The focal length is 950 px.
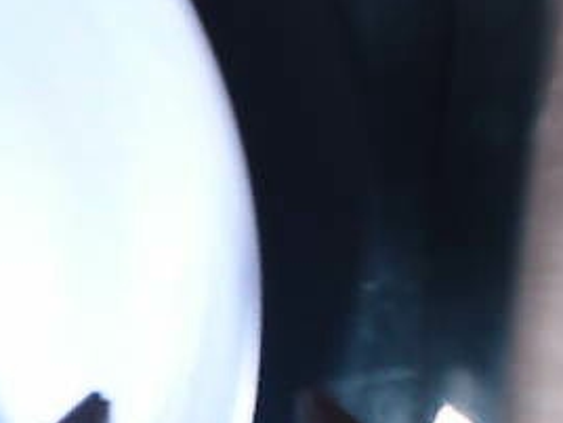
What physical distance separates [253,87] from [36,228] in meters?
0.050

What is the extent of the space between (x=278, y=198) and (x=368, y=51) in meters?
0.028

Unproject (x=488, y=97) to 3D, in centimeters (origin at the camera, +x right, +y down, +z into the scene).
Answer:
(3.1, -1.7, 14.5)

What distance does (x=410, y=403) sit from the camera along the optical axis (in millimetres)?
155

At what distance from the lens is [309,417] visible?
4.58 inches

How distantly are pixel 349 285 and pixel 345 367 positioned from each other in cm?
1.4

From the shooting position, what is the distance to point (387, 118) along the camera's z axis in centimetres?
15.1

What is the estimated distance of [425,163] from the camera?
0.490 feet

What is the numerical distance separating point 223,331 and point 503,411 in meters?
0.047

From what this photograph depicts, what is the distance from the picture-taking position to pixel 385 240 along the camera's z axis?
153mm

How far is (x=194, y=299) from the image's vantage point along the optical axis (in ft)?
0.506

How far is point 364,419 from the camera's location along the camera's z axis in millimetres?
158

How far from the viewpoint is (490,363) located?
149 millimetres

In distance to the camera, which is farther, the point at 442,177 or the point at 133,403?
the point at 133,403

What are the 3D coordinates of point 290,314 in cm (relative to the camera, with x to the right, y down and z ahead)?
(0.2, 1.7, 16.1)

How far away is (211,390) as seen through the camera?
0.482 ft

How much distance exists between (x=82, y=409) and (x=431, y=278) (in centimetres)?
6.0

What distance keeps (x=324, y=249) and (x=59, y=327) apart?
0.055 m

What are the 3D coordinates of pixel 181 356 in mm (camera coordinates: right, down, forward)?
(-17, 24, 159)
